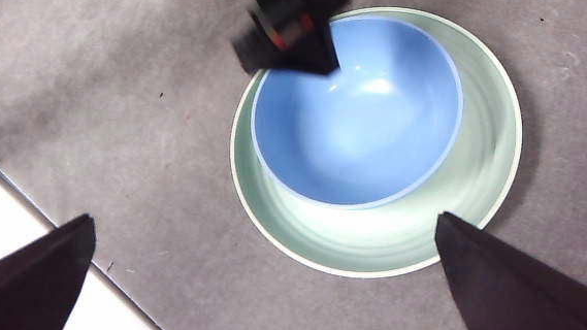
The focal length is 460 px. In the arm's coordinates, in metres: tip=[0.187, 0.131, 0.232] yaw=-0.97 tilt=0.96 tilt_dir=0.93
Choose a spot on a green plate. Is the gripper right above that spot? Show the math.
Green plate: at (379, 241)
Where the gripper would land: (403, 316)
Gap right in the image ≈ -0.008 m
Gap up in the image ≈ 0.044 m
Image right, in the arm's axes = (cos(yaw), sin(yaw)) = (cos(-0.97), sin(-0.97)) = (0.565, -0.825)
Image up, in the arm's axes = (-sin(yaw), cos(yaw)) = (0.825, 0.565)
Move = gap right · image right + gap up · image up = -0.008 · (0.565, -0.825) + 0.044 · (0.825, 0.565) = (0.032, 0.031) m
Target = tip + move = (0.187, 0.131) + (0.032, 0.031) = (0.219, 0.162) m
Distance to move = √(0.032² + 0.031²) = 0.045 m
Lined up (within 0.02 m)? 0.045 ≥ 0.02, so no
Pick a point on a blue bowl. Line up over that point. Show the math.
Blue bowl: at (352, 138)
Where the gripper would land: (403, 316)
Gap right in the image ≈ -0.019 m
Gap up in the image ≈ 0.121 m
Image right, in the arm's axes = (cos(yaw), sin(yaw)) = (cos(-0.97), sin(-0.97)) = (0.565, -0.825)
Image up, in the arm's axes = (-sin(yaw), cos(yaw)) = (0.825, 0.565)
Move = gap right · image right + gap up · image up = -0.019 · (0.565, -0.825) + 0.121 · (0.825, 0.565) = (0.089, 0.084) m
Target = tip + move = (0.187, 0.131) + (0.089, 0.084) = (0.276, 0.215) m
Distance to move = √(0.089² + 0.084²) = 0.122 m
Lined up before the move (within 0.02 m)? 0.122 ≥ 0.02, so no
